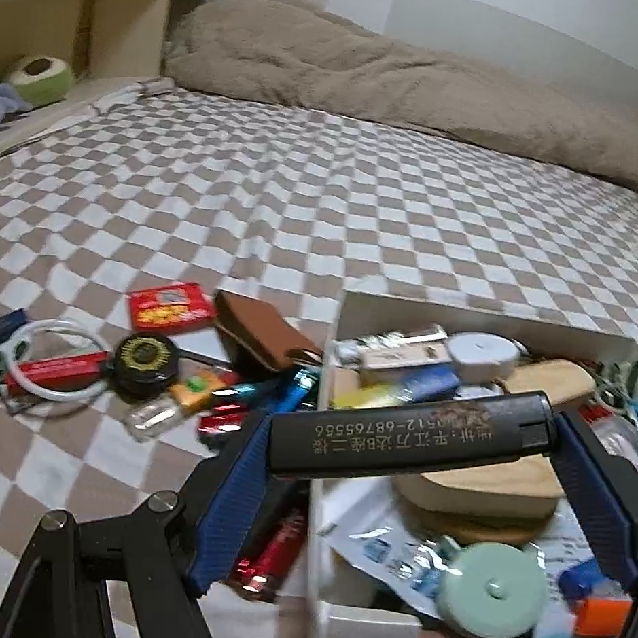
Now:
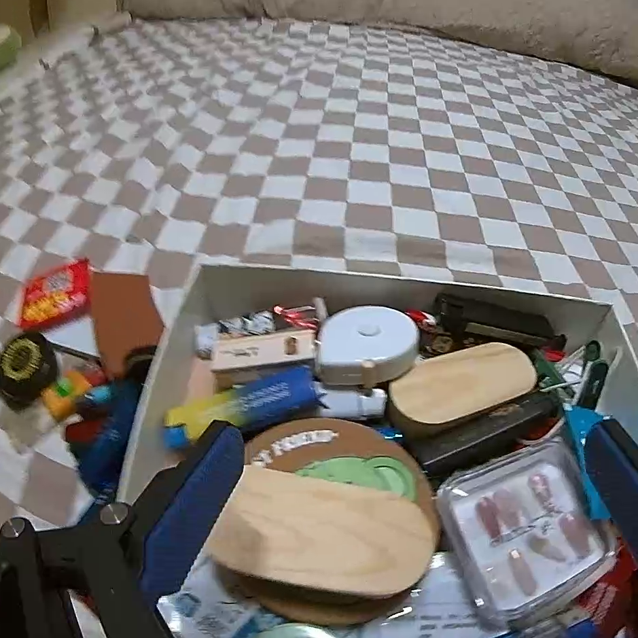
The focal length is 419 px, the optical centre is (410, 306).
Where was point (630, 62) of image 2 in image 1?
[614, 161]
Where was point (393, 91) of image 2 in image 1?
[428, 184]
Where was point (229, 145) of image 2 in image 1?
[303, 213]
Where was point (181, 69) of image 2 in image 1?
[238, 141]
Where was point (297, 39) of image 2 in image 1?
[334, 130]
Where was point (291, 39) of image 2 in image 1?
[328, 130]
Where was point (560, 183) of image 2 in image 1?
[571, 263]
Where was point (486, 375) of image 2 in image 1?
[567, 377]
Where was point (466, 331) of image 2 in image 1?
[541, 353]
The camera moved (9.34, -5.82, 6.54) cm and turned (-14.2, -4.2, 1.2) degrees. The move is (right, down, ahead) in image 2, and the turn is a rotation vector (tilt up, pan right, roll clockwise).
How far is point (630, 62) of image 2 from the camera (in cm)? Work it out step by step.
In image 1: (614, 161)
Lens distortion: too large to triangulate
Estimated depth: about 75.9 cm
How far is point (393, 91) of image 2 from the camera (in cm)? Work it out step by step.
In image 1: (428, 184)
Lens distortion: too large to triangulate
Estimated depth: about 52.8 cm
